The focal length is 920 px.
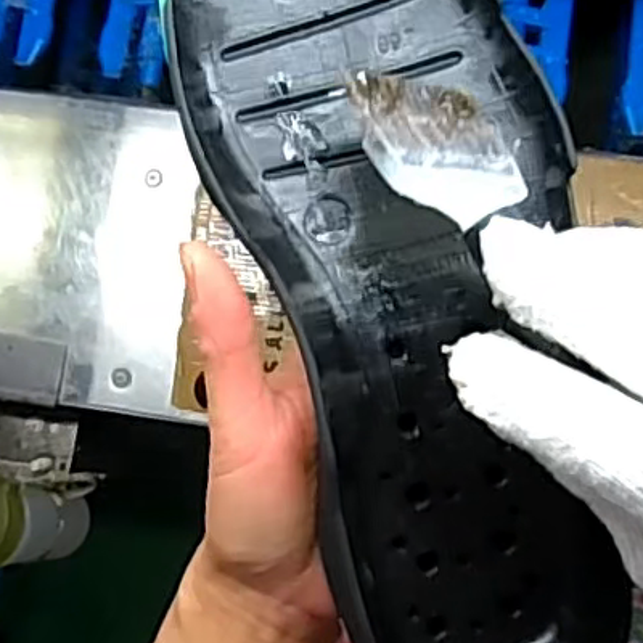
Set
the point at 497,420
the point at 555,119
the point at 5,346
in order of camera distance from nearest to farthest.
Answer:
1. the point at 497,420
2. the point at 555,119
3. the point at 5,346

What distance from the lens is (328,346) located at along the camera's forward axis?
10.26 inches

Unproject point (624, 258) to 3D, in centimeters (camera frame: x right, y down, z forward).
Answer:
(7.4, -1.6, 22.5)

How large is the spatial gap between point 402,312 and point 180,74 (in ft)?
0.309

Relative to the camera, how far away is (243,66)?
0.883 feet

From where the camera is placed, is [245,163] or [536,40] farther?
[536,40]

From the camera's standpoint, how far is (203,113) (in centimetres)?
26.3

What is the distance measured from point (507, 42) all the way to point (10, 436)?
611 millimetres

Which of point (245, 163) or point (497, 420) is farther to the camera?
point (245, 163)

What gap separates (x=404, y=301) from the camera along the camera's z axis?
27.0 centimetres

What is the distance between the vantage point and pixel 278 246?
261mm

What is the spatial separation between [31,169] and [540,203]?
0.529 metres

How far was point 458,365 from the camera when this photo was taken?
0.742 ft

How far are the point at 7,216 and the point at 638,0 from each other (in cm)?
52.6

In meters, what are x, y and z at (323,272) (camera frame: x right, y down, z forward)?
(0.001, -0.014, 0.266)

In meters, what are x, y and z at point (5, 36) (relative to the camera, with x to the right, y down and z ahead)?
(-0.268, -0.242, 0.767)

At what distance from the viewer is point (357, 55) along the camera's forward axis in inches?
10.65

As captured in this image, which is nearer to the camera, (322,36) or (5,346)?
(322,36)

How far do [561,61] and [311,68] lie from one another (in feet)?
1.625

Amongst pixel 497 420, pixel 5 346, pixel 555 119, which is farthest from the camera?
pixel 5 346

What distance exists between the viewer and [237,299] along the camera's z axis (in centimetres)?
25.6

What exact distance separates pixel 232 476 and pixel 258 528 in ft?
0.059

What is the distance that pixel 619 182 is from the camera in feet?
2.191
